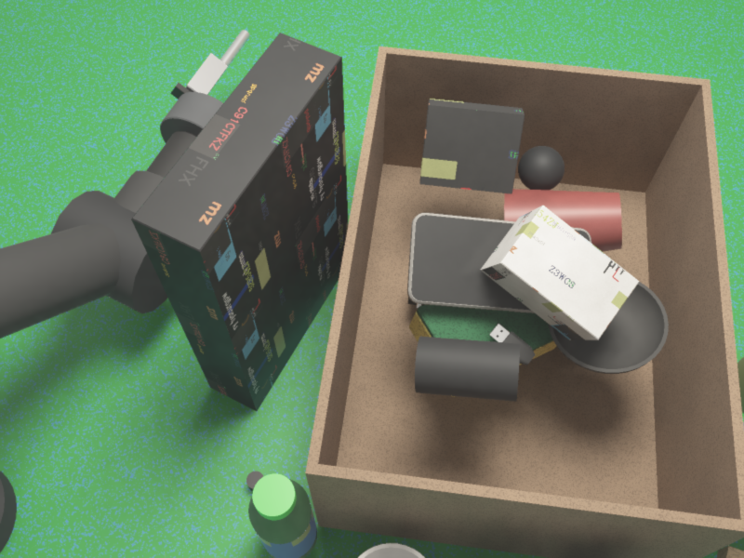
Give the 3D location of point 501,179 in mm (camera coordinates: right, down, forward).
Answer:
(117, -90, 721)

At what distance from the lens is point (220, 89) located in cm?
93.4

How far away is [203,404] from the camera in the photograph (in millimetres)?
748

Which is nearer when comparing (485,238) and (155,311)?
(485,238)

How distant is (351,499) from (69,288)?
0.271 meters

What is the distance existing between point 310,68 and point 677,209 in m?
0.385

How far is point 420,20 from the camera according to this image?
990 millimetres

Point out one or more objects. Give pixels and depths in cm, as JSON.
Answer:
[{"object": "box", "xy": [560, 275], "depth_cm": 59.6}, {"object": "bottle", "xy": [283, 517], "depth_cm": 57.2}]

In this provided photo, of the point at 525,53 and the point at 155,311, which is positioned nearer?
the point at 155,311

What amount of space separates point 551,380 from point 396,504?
0.778 ft

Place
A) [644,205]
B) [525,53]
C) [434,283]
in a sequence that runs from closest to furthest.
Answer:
[434,283] < [644,205] < [525,53]

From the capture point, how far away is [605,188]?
86.6 centimetres

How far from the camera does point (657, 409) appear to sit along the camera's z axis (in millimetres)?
736

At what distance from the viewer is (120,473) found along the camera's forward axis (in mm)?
716

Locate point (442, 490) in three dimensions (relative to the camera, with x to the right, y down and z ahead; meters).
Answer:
(0.047, 0.143, 0.541)

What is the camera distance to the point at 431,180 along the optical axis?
729 millimetres

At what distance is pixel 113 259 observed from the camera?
0.666 m

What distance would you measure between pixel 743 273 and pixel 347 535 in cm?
47.8
